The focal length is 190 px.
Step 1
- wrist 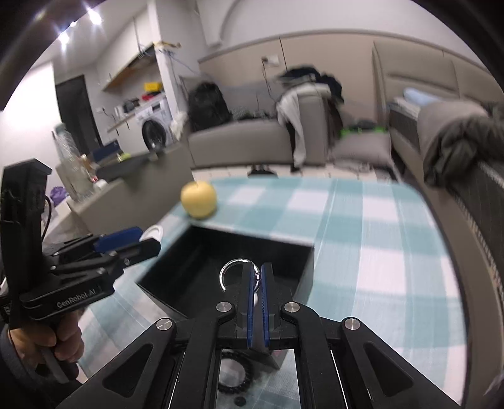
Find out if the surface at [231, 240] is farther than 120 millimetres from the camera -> Yes
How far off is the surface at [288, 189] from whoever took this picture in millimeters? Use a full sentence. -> The surface at [288, 189] appears at a camera distance of 434 millimetres.
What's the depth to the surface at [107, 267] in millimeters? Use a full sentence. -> The camera sees the surface at [107, 267] at a depth of 109 millimetres.
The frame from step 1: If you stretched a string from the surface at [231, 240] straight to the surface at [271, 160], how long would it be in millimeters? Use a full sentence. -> The actual distance between the surface at [231, 240] and the surface at [271, 160] is close to 1241 millimetres.
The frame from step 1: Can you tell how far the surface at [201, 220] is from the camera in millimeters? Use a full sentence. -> The range from the camera to the surface at [201, 220] is 399 millimetres.
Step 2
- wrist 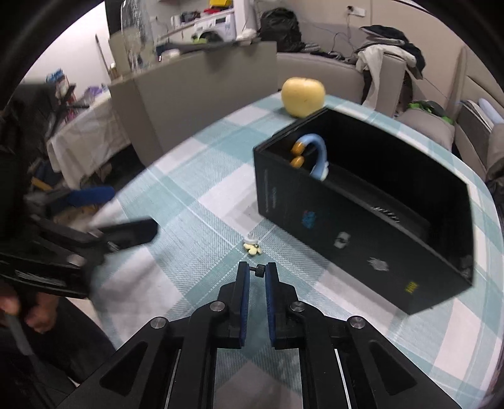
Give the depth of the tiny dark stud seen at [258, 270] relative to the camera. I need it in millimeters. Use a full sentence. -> From the lens, the tiny dark stud seen at [258, 270] is about 127 millimetres away.
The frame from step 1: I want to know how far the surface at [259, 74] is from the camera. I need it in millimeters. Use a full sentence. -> The image puts the surface at [259, 74] at a depth of 1444 millimetres.
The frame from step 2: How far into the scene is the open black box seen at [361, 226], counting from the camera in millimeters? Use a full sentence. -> Looking through the camera, the open black box seen at [361, 226] is about 103 millimetres away.
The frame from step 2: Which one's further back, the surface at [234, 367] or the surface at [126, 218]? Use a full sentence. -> Comparing how far the surface at [234, 367] and the surface at [126, 218] are from the camera, the farther is the surface at [126, 218].
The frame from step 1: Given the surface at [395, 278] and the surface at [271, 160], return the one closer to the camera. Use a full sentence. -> The surface at [395, 278] and the surface at [271, 160] differ in depth, and the closer of them is the surface at [395, 278].
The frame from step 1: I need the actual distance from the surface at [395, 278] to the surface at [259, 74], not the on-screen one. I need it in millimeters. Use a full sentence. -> The distance from the surface at [395, 278] to the surface at [259, 74] is 1895 millimetres.
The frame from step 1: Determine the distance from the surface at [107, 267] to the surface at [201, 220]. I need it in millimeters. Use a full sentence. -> The surface at [107, 267] and the surface at [201, 220] are 292 millimetres apart.
